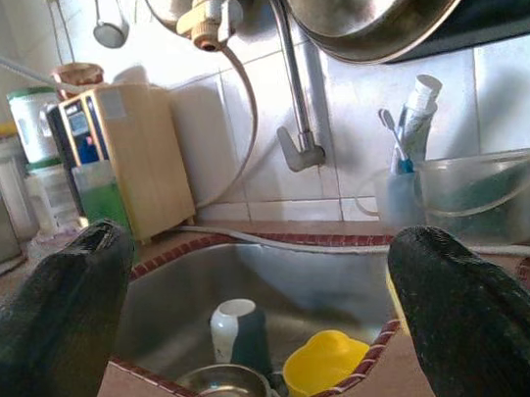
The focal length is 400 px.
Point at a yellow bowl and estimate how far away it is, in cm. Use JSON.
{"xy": [330, 356], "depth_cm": 47.8}
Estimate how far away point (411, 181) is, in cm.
47.5
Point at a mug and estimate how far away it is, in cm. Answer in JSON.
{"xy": [236, 323], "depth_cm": 52.9}
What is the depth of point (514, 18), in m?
0.396
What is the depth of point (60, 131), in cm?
77.7
